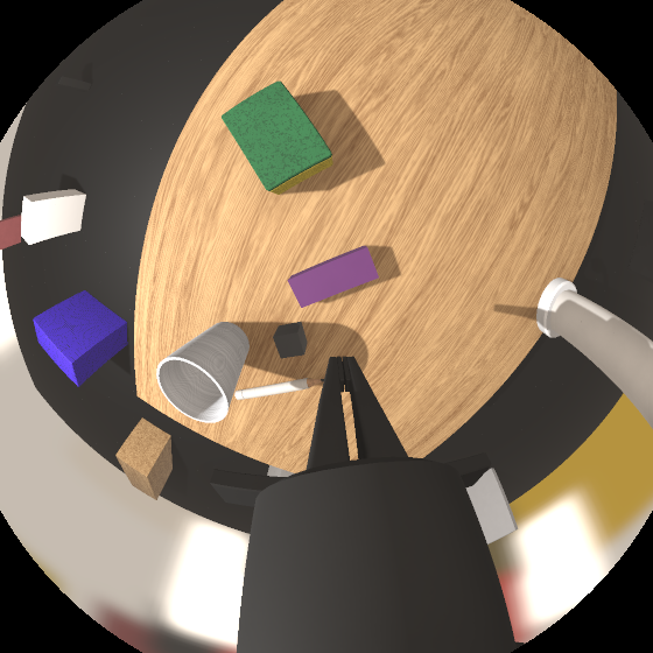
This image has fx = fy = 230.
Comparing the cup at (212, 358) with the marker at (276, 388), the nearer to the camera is the cup.
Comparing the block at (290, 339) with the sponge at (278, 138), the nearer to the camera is the sponge.
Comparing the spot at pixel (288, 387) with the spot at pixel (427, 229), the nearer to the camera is the spot at pixel (427, 229).
